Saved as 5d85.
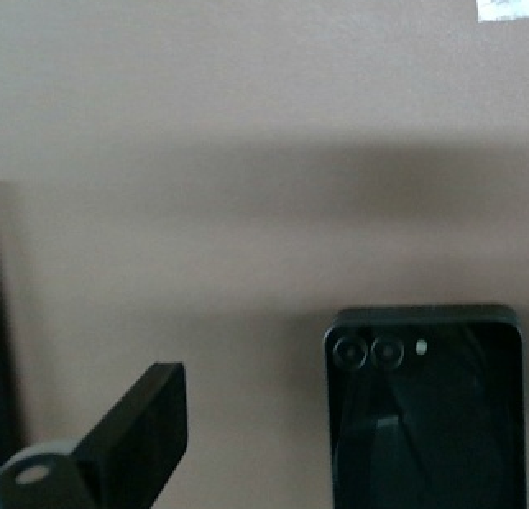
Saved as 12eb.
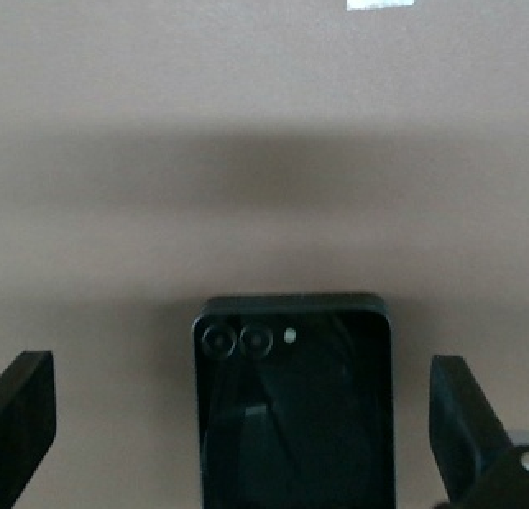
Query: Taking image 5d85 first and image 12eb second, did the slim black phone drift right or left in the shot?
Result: left
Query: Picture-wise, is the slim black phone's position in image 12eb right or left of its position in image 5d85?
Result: left
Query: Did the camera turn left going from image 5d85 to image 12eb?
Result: no
